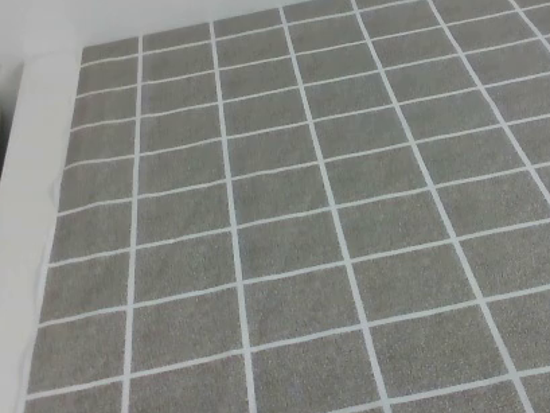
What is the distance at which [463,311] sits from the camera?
33.0cm

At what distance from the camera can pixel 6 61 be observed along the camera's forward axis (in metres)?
0.60

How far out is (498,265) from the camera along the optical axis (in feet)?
1.13

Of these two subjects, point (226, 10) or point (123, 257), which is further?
point (226, 10)

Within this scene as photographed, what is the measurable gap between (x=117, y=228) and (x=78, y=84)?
0.17 metres

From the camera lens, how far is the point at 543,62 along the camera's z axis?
468mm

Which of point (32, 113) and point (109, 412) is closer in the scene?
point (109, 412)

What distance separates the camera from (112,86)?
545mm

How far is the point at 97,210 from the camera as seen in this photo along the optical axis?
0.44 m

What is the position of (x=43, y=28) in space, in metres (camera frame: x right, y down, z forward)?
(-0.162, -0.125, 0.592)

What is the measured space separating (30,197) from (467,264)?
0.26m

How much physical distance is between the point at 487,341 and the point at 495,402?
30 millimetres

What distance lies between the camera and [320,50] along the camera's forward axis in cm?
53.0

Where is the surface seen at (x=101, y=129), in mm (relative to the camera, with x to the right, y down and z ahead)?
(-106, -47, 507)

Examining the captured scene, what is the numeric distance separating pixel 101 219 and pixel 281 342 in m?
0.14

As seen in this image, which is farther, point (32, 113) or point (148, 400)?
point (32, 113)

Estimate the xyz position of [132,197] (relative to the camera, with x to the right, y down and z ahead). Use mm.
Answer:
(-76, -5, 442)

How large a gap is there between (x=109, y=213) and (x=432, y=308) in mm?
188

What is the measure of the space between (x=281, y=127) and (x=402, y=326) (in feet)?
0.57

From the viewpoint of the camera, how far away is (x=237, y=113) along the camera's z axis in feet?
1.61

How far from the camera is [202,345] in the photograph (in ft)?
1.14
